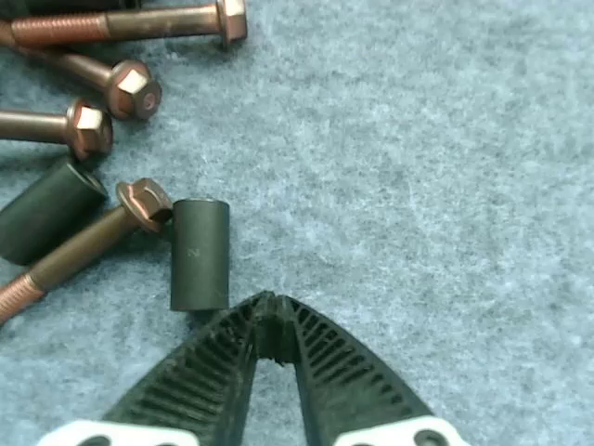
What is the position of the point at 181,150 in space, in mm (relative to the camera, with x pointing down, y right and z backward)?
(-25, -44, -145)

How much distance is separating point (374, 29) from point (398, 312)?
0.102 meters

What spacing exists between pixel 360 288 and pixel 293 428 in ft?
0.159

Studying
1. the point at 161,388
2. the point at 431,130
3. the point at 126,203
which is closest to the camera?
the point at 161,388

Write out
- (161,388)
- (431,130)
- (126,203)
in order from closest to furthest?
(161,388), (126,203), (431,130)

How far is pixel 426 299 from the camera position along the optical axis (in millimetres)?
139

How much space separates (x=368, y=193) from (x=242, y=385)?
7.7 cm

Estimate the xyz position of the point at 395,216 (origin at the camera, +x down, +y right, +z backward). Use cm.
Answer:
(-0.2, 3.0, -14.3)

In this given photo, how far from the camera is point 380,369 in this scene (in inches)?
3.70

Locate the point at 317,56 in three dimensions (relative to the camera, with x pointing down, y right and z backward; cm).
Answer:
(-6.0, 0.4, -15.2)

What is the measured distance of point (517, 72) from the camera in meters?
0.153

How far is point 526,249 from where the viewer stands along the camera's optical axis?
14.2cm

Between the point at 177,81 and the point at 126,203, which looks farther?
the point at 177,81

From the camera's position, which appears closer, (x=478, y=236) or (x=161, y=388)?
(x=161, y=388)

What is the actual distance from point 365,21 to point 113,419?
146 millimetres

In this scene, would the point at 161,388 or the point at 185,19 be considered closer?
the point at 161,388

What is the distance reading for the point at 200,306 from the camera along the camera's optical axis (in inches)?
4.78

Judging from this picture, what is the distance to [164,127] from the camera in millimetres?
146

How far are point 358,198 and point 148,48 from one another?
0.304ft

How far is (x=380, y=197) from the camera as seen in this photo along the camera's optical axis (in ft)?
0.471

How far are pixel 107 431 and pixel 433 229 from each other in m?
0.110

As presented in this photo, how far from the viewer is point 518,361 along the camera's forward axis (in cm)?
13.6

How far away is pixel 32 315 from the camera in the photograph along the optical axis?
0.135 m
